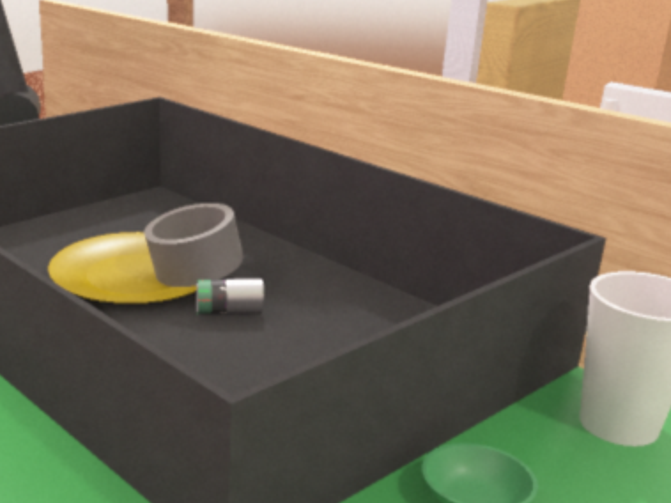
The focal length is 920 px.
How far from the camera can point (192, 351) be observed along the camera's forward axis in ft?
2.61

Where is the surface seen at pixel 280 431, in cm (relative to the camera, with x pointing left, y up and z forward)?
(3.3, -10.9, 55.3)

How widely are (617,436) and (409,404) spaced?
0.18m

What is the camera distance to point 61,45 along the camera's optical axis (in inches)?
71.89

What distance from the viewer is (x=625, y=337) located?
0.69 meters

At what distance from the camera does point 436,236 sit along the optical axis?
898 mm

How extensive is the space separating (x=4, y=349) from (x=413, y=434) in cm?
33.2

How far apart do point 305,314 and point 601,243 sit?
0.27m

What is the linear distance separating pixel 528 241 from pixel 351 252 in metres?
0.21

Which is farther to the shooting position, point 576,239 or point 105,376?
point 576,239

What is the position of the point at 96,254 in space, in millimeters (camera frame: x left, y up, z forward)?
(255, -2, 956)

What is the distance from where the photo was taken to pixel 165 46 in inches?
63.68

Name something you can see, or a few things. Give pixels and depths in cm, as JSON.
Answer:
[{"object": "plate", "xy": [112, 270], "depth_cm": 93.2}, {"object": "cup", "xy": [638, 353], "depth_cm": 68.9}, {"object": "bowl", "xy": [478, 480], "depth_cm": 66.1}]

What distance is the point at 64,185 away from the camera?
107.9 cm

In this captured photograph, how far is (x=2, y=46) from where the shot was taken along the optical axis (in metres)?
1.11

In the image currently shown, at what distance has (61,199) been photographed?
1.08 metres
